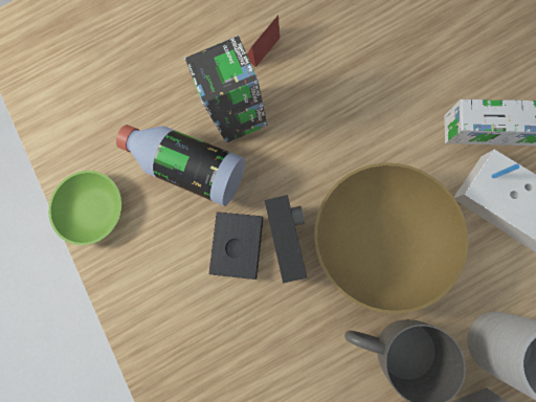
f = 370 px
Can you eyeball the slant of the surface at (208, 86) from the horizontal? 0°
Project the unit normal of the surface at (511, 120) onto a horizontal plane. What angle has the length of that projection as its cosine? 90°
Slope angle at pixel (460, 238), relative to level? 76°
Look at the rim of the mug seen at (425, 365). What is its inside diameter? 2.8 inches
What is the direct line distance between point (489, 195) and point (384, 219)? 4.4 inches
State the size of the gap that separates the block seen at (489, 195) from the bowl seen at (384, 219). 1.0 inches
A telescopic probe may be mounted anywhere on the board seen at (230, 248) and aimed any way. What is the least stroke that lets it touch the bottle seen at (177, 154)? 0.3 inches
